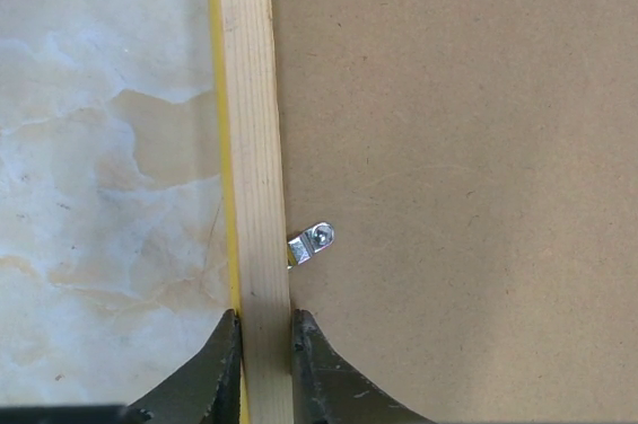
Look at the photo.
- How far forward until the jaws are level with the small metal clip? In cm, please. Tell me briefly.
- Roughly 2.4cm.
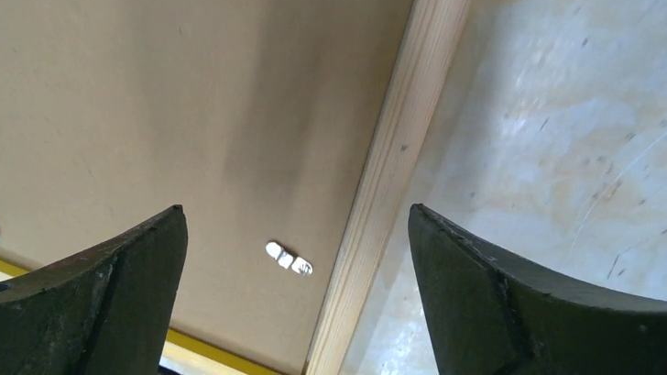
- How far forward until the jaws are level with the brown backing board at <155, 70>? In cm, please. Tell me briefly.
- Roughly 5.8cm.
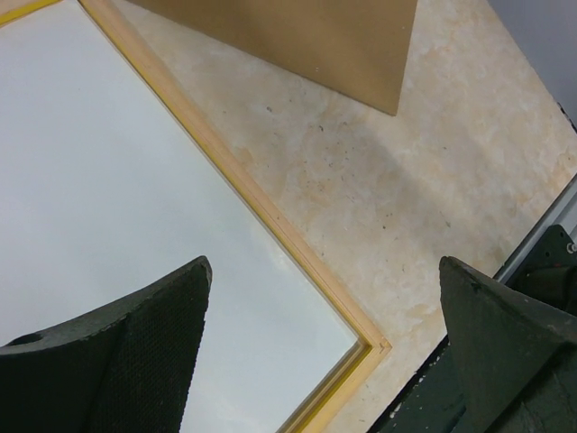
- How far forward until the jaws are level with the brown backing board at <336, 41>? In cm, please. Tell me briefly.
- Roughly 34.8cm.
